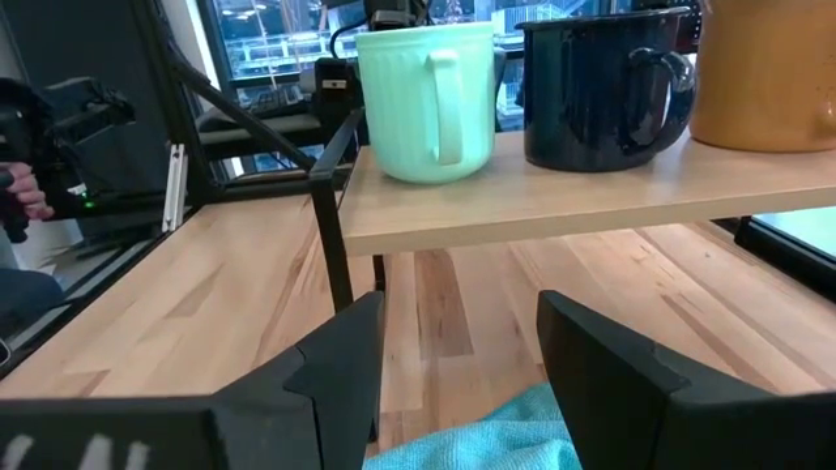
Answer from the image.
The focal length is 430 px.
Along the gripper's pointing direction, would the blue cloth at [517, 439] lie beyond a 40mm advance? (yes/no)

Yes

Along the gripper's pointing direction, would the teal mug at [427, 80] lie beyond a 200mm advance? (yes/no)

No

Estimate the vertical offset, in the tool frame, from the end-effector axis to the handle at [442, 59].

64mm up

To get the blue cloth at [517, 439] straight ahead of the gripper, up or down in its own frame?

Down

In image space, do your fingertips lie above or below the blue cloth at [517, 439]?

Above

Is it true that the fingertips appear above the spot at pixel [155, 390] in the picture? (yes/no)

Yes

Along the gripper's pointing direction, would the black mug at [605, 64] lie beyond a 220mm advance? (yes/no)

No

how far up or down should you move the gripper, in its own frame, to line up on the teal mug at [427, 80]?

54mm up

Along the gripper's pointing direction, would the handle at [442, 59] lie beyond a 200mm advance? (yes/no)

No

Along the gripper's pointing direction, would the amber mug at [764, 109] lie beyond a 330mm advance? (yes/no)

No

